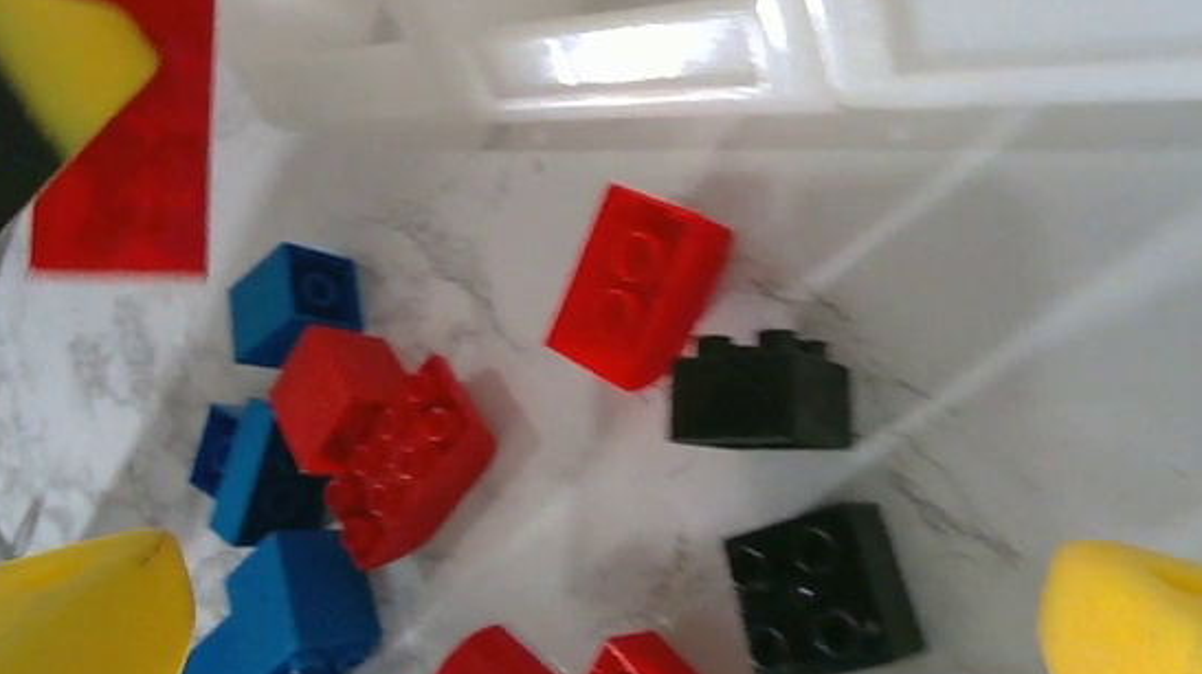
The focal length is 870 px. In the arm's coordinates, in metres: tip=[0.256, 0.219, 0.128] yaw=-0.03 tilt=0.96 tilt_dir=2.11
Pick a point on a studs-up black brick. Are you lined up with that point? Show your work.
Studs-up black brick: pixel (822, 598)
Spot straight below the gripper: (956, 569)
Error right in the image ≈ -0.021 m
Error up in the image ≈ -0.006 m
Image right, in the arm's axes = (cos(yaw), sin(yaw)) = (cos(-0.03), sin(-0.03)) = (1.000, -0.030)
Image up, in the arm's axes = (-sin(yaw), cos(yaw)) = (0.030, 1.000)
Move = error right · image right + error up · image up = -0.021 · (1.000, -0.030) + (-0.006) · (0.030, 1.000) = (-0.021, -0.005) m
New position = tip + move = (0.256, 0.219) + (-0.021, -0.005) = (0.235, 0.214) m
Length of the move = √((-0.021)² + (-0.005)²) = 0.022 m
Lined up (within 0.02 m)? 0.022 ≥ 0.02, so no
